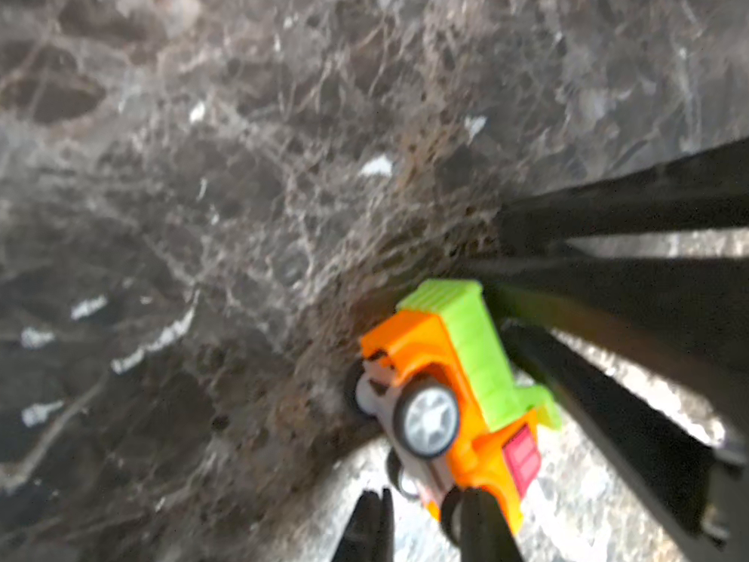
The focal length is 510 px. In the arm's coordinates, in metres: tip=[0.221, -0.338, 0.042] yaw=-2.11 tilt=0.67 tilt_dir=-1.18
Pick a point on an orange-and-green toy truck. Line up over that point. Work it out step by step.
Orange-and-green toy truck: pixel (447, 382)
Spot straight below the gripper: (416, 501)
Gap right in the picture ~ 0.006 m
Gap up in the picture ~ 0.022 m
Picture right, in the arm's axes = (cos(yaw), sin(yaw)) = (cos(-2.11), sin(-2.11)) = (-0.513, -0.858)
Picture up, in the arm's axes = (-sin(yaw), cos(yaw)) = (0.858, -0.513)
Move = gap right * picture right + gap up * picture up = 0.006 * (-0.513, -0.858) + 0.022 * (0.858, -0.513) = (0.016, -0.016) m
Target = tip + move = (0.221, -0.338) + (0.016, -0.016) = (0.237, -0.354) m
Length of the move = sqrt(0.016**2 + (-0.016)**2) = 0.023 m
Already lined up (within 0.02 m)? 0.023 >= 0.02, so no
